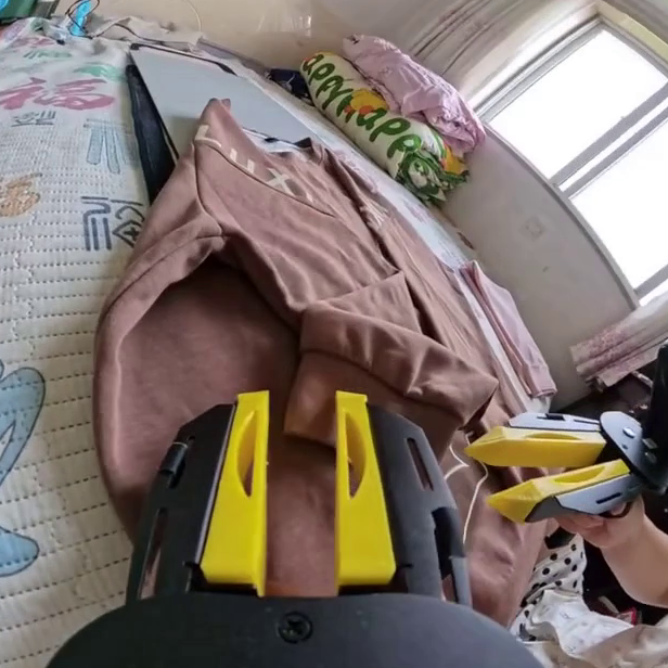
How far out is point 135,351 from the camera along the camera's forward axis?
166 millimetres

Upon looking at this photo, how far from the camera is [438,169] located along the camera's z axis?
5.251ft

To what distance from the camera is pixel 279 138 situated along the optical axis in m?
0.618

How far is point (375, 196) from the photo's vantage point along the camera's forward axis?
639 mm

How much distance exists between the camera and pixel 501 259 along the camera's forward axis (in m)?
1.716

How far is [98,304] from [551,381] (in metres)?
1.290

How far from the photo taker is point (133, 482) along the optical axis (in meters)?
0.121

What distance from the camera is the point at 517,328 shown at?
3.104 feet

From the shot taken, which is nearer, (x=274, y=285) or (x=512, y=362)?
(x=274, y=285)

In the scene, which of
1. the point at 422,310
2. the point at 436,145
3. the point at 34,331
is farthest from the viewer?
the point at 436,145

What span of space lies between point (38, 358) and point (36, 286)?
2.32 inches

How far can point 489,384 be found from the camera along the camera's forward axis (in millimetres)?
250

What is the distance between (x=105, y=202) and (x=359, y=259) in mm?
308

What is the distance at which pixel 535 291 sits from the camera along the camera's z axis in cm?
159.5

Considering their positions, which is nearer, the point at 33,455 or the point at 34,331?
the point at 33,455

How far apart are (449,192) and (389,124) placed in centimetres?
70.5

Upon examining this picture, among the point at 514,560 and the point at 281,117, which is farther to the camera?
the point at 281,117

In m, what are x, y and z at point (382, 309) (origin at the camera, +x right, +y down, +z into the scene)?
(0.055, -0.028, 0.348)

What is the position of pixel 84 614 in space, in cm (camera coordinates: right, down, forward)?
(-12.1, 13.1, 7.1)

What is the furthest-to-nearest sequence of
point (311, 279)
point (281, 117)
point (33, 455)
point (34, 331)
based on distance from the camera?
1. point (281, 117)
2. point (311, 279)
3. point (34, 331)
4. point (33, 455)

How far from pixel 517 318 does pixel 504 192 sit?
105.8 centimetres

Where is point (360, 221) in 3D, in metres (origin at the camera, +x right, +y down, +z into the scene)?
(0.050, -0.205, 0.544)

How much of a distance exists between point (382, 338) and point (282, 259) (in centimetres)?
12.5
